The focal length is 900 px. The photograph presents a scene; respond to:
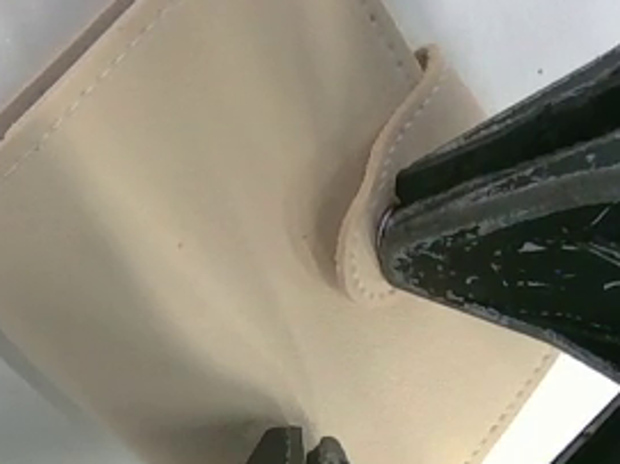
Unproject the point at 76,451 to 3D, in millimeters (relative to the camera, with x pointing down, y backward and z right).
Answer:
(35, -139, -37)

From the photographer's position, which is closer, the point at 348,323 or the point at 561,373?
the point at 348,323

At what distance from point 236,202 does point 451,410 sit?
62mm

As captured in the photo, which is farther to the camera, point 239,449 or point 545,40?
point 545,40

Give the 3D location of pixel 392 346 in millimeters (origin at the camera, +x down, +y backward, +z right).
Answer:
(20, -157, 14)

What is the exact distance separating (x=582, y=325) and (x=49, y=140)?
0.079 metres

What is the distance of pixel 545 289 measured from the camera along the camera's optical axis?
12.8cm

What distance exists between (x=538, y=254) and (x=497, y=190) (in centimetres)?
1.1

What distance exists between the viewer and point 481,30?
178mm

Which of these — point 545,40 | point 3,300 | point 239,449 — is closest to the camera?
point 3,300

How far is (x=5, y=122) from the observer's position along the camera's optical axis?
0.126m

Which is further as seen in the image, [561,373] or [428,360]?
[561,373]

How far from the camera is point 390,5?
0.165 m

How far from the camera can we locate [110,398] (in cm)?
13.2

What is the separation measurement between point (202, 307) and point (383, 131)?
0.042 metres

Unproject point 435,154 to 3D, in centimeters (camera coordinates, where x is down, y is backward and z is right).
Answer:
(-1.2, -14.2, 1.9)

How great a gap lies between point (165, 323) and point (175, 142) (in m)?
0.026

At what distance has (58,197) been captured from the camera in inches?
4.77

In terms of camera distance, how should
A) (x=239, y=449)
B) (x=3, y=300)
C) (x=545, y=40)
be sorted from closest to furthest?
(x=3, y=300)
(x=239, y=449)
(x=545, y=40)

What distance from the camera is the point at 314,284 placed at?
0.481 ft

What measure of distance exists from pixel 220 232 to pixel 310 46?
0.032m

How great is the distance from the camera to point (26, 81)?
0.422 feet

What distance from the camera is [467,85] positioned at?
0.582 ft
